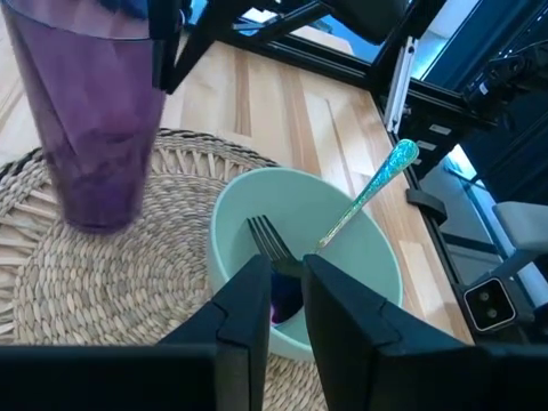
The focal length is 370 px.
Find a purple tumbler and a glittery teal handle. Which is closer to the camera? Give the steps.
Purple tumbler: at (83, 45), depth ≈ 16.9 cm
Glittery teal handle: at (405, 152), depth ≈ 31.9 cm
Compare the depths: 16.9 < 31.9
Closer to the camera: purple tumbler
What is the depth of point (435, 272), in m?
0.419
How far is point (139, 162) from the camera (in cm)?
24.8
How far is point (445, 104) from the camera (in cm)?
69.1
